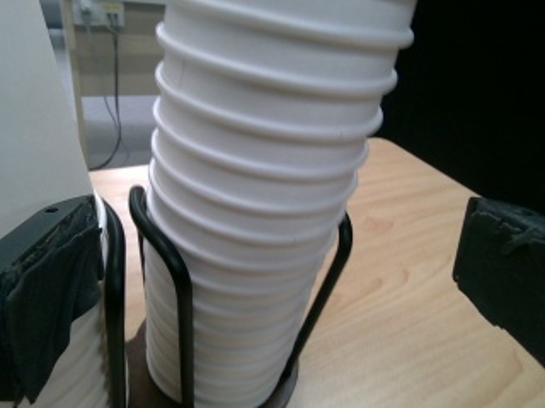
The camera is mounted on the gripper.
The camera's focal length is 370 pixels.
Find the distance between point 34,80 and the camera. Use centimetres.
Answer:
9.1 centimetres
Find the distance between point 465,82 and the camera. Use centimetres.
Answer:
126.8 centimetres
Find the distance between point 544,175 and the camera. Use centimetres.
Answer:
110.5 centimetres
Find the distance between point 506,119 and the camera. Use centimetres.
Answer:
117.1 centimetres
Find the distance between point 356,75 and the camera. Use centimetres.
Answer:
11.0 centimetres
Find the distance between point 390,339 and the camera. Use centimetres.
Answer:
28.7 centimetres
